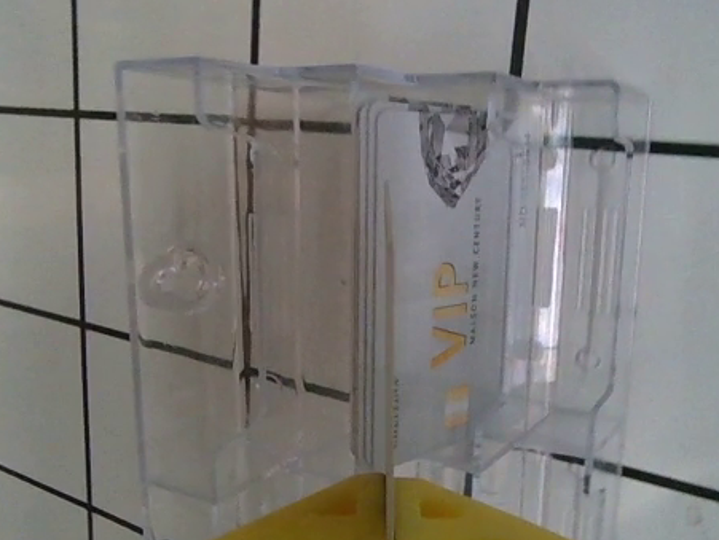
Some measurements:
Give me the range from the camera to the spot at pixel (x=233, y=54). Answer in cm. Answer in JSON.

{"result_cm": 24.2}

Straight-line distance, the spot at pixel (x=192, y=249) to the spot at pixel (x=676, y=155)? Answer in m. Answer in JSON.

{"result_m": 0.185}

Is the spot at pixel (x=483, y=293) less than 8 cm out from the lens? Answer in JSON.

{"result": false}

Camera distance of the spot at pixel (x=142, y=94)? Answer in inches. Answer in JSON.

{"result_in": 10.5}

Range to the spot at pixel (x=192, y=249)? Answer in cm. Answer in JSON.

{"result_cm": 26.6}

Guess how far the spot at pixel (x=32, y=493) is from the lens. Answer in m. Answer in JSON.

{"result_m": 0.349}

